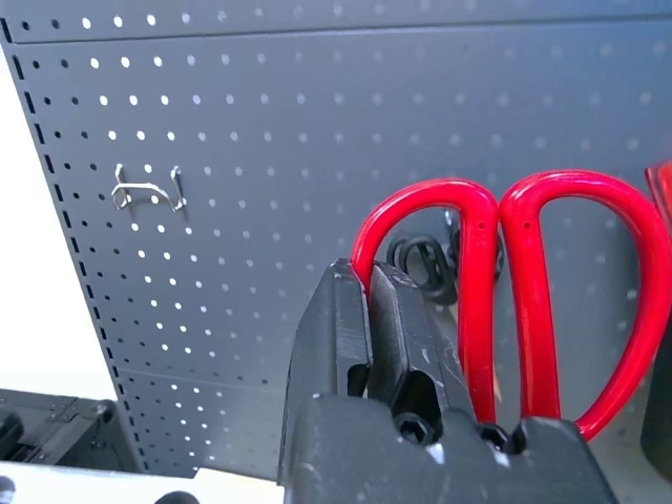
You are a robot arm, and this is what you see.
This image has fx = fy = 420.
**Question:** Which one is closer up, pixel (184, 410) or the bare metal hook at (147, 188)? Answer in JSON.
**Answer:** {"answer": "bare metal hook at (147, 188)"}

**Question:** How far into the scene is pixel (594, 255), counting from the camera? Answer in mm. Answer in JSON.
**Answer:** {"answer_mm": 256}

**Question:** How far from the camera would you say pixel (599, 260) is? Answer in mm. Answer in JSON.
**Answer:** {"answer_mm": 257}

**Question:** Camera-wise, pixel (135, 401) or pixel (540, 79), which is closer? Answer in JSON.
**Answer:** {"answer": "pixel (540, 79)"}

**Question:** i need the depth for pixel (170, 427)
Answer in mm. Answer in JSON.
**Answer:** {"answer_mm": 429}

**Question:** need distance the bare metal hook at (147, 188) to pixel (540, 79)
Answer in mm. Answer in JSON.
**Answer:** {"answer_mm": 265}

**Question:** Estimate the camera's range to pixel (77, 239). Answer in mm. Answer in JSON.
**Answer:** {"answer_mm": 343}

